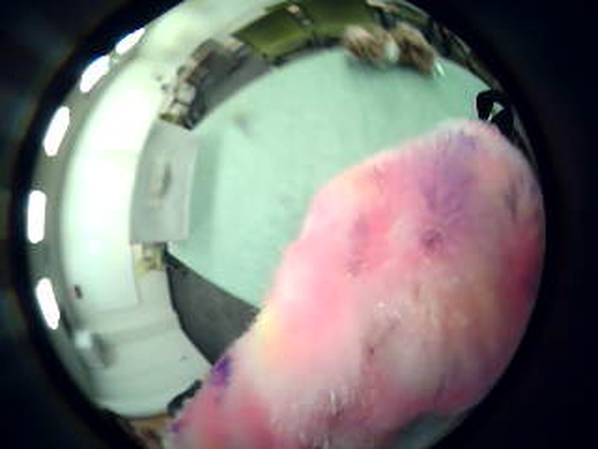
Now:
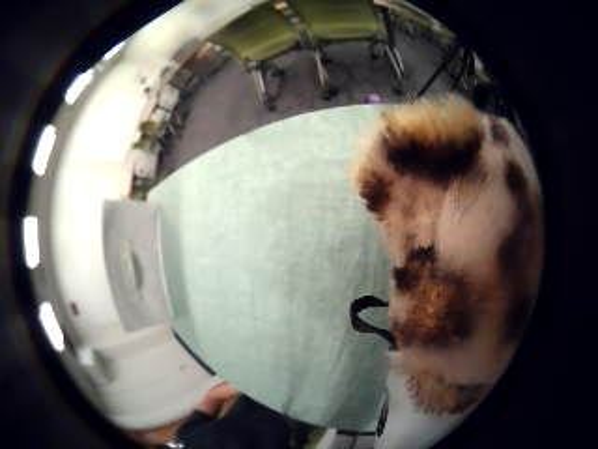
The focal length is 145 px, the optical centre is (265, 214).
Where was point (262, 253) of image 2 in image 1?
[301, 102]
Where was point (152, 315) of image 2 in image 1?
[166, 227]
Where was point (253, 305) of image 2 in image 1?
[296, 138]
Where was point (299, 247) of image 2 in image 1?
[326, 90]
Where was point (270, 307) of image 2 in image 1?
[311, 131]
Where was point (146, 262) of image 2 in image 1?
[179, 173]
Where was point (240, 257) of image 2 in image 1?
[284, 112]
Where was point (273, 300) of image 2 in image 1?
[313, 124]
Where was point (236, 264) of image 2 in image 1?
[280, 118]
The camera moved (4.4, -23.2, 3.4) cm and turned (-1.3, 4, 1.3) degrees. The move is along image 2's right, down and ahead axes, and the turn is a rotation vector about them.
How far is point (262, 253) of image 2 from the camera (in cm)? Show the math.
Match in image 1: (301, 102)
Lens distortion: too large to triangulate
Estimated depth ≈ 15.9 cm
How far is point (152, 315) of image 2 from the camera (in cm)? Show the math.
Match in image 1: (166, 227)
Lens distortion: too large to triangulate
Estimated depth ≈ 26.5 cm
